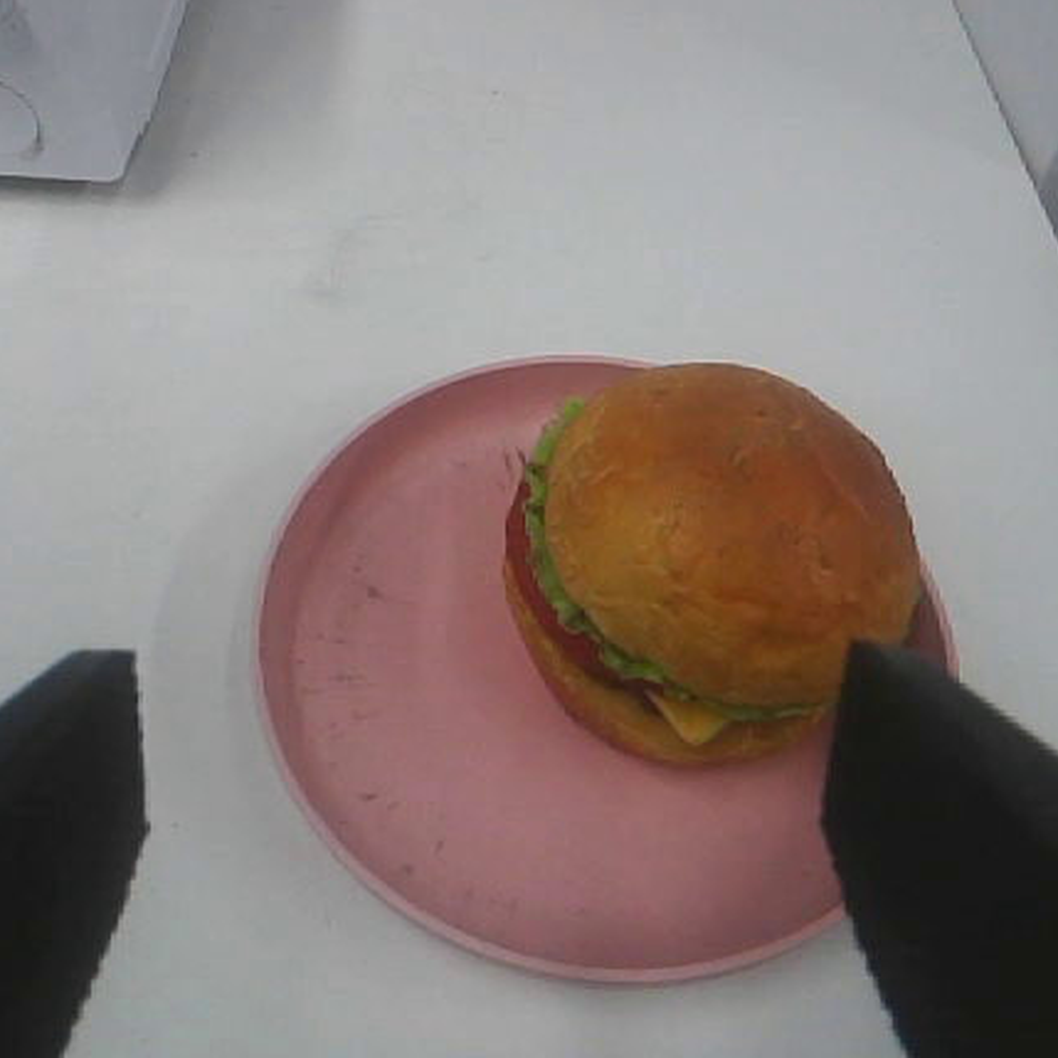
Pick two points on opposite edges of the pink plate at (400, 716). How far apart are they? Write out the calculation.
Real size ≈ 19.2 cm
Opposite edges: (375, 423), (673, 974)
Size in pixels = sqrt((673 - 375)^2 + (974 - 423)^2) = 626 px
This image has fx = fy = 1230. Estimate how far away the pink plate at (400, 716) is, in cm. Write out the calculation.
Depth = focal length * real size / size in pixels = 1230 * 19.2 / 626 = 37.7 cm
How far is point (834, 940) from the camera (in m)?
0.345
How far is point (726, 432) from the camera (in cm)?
32.3
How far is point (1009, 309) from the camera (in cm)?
51.7
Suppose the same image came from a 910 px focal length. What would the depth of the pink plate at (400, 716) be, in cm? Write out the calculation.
Depth = focal length * real size / size in pixels = 910 * 19.2 / 626 = 27.9 cm
